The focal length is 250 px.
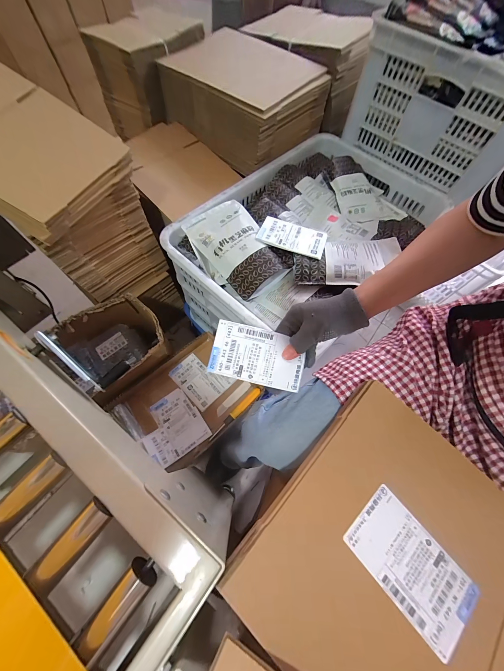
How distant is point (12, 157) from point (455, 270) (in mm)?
805

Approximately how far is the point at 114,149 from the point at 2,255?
0.399m

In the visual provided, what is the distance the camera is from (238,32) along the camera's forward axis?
0.717 meters

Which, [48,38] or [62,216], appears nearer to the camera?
[62,216]

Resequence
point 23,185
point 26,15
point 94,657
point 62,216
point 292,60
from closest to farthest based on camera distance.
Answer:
point 94,657, point 62,216, point 23,185, point 292,60, point 26,15

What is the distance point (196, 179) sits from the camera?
0.699 meters

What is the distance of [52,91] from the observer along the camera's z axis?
51.59 inches

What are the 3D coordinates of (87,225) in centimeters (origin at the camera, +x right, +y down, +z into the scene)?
(-31.1, -20.8, 47.3)

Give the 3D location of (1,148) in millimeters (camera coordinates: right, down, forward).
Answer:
(-479, -359, 479)

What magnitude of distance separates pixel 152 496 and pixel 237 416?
313mm

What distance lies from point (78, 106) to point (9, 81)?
4.462ft

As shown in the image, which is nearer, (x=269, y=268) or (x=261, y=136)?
(x=269, y=268)

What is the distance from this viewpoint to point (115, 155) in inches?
19.93

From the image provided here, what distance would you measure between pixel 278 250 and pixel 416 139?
1.549 ft

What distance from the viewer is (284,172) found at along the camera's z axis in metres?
0.643

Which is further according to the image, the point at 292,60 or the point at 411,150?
the point at 292,60

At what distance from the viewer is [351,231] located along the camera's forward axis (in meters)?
0.572

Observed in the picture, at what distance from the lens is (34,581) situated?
0.773 ft

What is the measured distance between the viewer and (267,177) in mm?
659

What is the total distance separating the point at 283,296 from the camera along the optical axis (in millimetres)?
491

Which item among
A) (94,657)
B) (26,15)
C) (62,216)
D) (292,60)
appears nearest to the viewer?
(94,657)

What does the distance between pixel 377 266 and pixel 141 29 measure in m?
0.911

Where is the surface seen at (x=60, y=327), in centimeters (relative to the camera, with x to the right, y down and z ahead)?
(-44.5, -1.8, 58.3)
